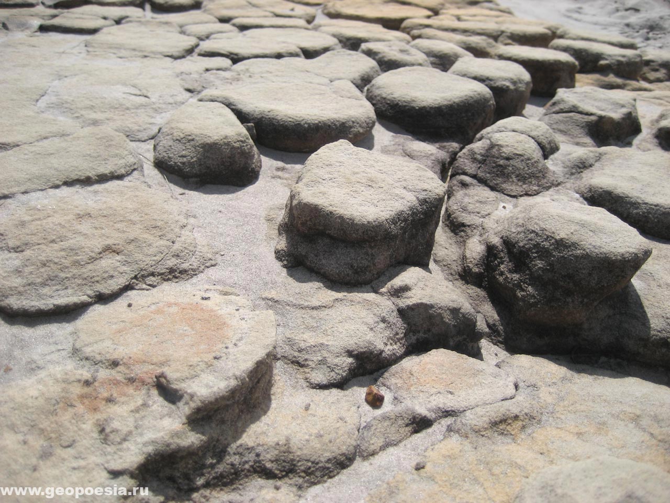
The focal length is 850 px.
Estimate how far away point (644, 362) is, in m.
1.588
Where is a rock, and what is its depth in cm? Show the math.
Position in the image: (299, 112)
Edge pixels: (200, 98), (373, 120)
Apparent size = √((373 - 200)² + (120 - 98)²) = 174 px
Real size ≈ 40.0 cm
Depth = focal length · real size / apparent size = 850 · 40.0 / 174 = 195.4 cm
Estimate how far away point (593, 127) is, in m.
2.134
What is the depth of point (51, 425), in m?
1.296
